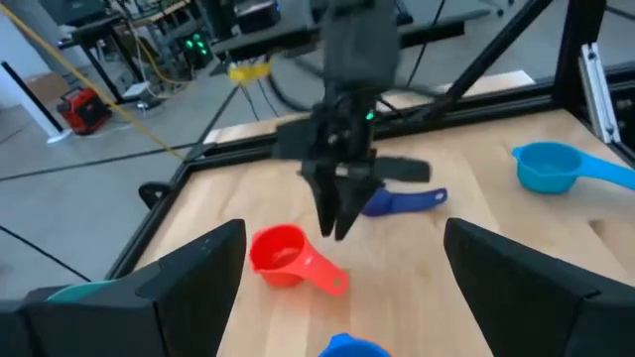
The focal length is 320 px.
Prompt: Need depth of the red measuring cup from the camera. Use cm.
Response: 43.1

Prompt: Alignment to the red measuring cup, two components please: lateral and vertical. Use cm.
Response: 6.6 left and 17.5 down

